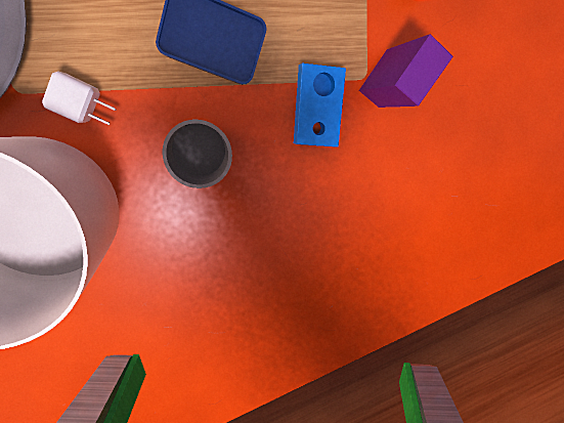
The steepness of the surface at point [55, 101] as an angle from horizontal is 1°.
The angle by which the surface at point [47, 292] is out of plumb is 2°.
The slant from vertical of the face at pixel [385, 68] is 0°.
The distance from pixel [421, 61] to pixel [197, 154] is 20.2cm.
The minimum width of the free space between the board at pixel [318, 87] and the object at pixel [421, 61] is 1.9cm.
